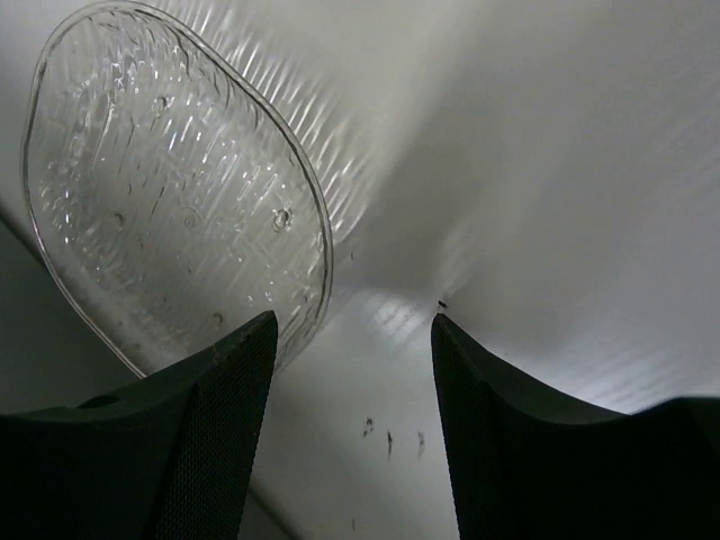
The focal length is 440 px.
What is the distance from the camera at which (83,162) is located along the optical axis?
199 mm

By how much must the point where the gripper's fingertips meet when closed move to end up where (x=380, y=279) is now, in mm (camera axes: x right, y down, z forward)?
(10, -15, 6)

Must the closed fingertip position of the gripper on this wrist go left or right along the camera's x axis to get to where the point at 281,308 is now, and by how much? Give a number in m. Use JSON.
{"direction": "left", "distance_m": 0.030}

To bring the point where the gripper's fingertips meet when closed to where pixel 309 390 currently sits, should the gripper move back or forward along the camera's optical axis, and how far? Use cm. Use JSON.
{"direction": "forward", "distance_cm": 3.8}

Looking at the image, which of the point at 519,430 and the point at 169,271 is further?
the point at 169,271

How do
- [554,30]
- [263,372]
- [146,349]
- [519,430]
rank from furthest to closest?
[146,349] > [263,372] > [554,30] > [519,430]

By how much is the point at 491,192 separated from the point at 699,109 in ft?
0.174

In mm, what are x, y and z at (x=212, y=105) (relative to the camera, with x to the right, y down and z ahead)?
(-58, -60, 162)

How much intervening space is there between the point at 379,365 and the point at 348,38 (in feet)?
0.369

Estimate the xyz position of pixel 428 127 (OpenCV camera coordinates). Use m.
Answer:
(0.017, -0.042, 0.132)

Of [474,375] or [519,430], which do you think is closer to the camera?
[519,430]

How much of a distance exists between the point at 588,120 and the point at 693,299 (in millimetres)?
56

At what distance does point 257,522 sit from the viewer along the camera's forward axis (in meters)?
0.211

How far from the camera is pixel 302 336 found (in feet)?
0.585

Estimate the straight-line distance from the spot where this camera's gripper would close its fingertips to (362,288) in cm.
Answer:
1.6

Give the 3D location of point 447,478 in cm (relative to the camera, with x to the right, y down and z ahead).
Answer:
(3.0, 8.3, 17.2)

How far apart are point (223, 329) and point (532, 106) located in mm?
151

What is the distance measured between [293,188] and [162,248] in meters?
0.077

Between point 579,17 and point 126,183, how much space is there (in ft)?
0.595

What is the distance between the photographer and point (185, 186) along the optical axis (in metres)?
0.179

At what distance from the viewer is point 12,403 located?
174 mm

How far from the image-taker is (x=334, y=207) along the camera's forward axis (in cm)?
15.4

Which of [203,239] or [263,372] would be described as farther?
[203,239]

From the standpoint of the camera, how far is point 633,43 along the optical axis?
106 millimetres

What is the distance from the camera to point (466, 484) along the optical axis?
9.5cm

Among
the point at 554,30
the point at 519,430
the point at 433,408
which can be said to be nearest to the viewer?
the point at 519,430

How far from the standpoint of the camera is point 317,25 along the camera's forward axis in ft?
0.448
